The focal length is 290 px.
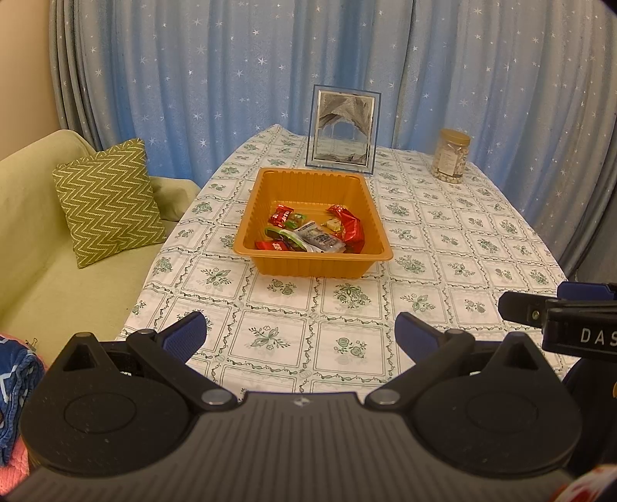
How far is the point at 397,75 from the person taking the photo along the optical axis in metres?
0.799

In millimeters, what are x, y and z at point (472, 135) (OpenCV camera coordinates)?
(634, -401, 874)

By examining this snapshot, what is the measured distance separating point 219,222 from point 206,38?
756 millimetres

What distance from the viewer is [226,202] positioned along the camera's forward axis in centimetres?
58.1

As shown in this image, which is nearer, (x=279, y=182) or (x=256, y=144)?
(x=279, y=182)

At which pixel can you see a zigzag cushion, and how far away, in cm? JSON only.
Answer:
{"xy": [108, 200], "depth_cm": 83.3}

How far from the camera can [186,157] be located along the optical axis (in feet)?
3.726

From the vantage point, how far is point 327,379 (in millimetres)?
300

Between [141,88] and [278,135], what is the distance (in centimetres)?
65.1

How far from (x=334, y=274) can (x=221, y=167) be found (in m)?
0.459

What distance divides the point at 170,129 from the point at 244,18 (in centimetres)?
56.5

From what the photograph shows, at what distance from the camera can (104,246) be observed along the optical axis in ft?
2.823

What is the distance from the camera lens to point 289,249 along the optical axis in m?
0.454

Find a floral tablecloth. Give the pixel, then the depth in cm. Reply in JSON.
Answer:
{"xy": [347, 328], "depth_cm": 35.8}

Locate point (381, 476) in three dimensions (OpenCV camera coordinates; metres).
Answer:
(0.014, 0.041, 0.037)

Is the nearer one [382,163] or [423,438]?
[423,438]

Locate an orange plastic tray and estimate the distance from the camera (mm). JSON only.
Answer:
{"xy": [308, 182], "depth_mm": 577}

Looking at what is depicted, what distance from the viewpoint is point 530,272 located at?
45.0 centimetres

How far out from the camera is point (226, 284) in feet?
1.336
